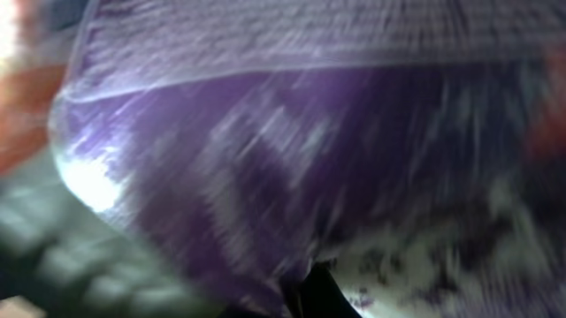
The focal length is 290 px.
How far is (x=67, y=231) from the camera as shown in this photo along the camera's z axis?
14.2 centimetres

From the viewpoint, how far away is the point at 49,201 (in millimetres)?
132

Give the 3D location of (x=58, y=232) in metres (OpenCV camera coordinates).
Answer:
(-0.114, 0.037, 0.142)

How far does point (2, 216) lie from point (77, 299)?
6.1 cm

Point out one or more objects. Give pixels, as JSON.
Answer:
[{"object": "purple packet", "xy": [265, 159]}]

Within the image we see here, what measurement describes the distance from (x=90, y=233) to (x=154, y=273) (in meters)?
0.040

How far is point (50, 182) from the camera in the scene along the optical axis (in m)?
0.126

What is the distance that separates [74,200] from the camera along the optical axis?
132mm

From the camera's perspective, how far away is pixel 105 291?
163 millimetres

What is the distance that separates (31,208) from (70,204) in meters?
0.018

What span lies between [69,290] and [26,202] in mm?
59

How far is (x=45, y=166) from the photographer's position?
0.122 m

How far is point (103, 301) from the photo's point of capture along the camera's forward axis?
165mm

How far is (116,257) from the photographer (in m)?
0.154

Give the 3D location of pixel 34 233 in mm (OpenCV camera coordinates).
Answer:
(-124, 37, 140)
